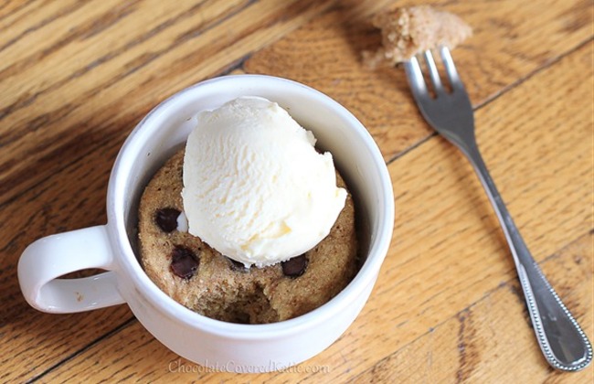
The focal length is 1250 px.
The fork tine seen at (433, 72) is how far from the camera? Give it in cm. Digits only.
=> 47.6
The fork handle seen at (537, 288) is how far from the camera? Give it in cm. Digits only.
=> 44.7
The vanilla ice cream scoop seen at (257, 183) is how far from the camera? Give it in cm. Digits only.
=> 38.4
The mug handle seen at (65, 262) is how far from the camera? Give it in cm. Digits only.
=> 37.6
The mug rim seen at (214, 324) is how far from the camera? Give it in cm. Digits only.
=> 37.6
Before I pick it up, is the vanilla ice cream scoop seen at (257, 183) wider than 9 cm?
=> No.
